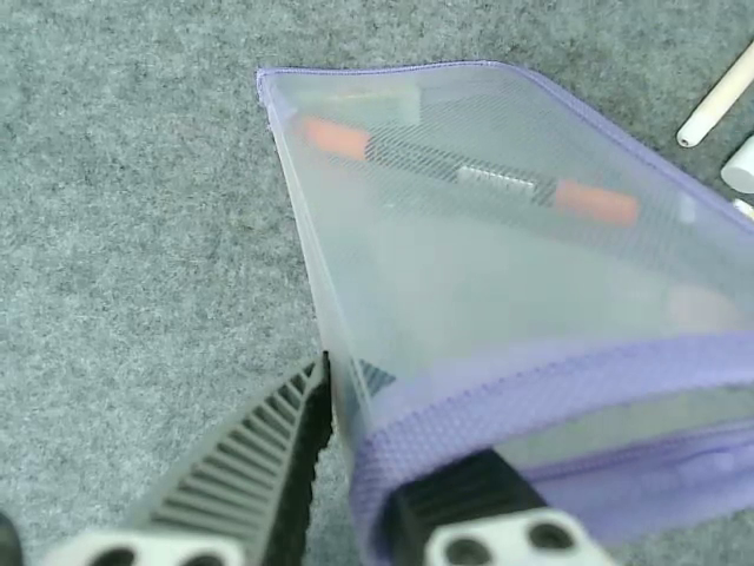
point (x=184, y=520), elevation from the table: 186mm
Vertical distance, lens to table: 265mm
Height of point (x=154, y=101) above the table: 0mm
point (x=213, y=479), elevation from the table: 177mm
